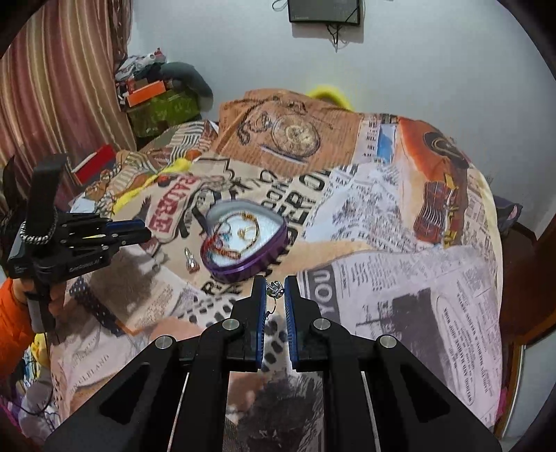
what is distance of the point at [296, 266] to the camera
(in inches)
~8.6 inches

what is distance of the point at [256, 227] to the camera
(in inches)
~9.8 inches

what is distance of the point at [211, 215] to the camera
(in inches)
~10.4 inches

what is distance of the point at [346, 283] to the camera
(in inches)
~7.1 inches

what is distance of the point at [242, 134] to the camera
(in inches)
~19.7 inches

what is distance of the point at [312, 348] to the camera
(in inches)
~2.7 inches

